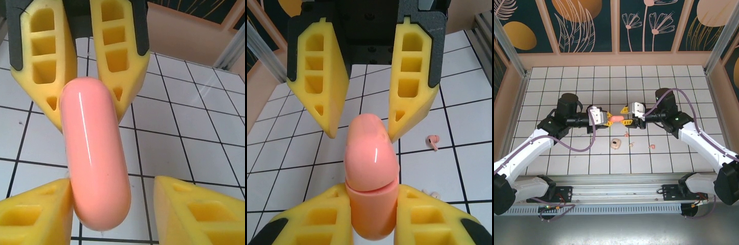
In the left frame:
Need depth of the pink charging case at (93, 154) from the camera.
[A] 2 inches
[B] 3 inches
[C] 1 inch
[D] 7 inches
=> B
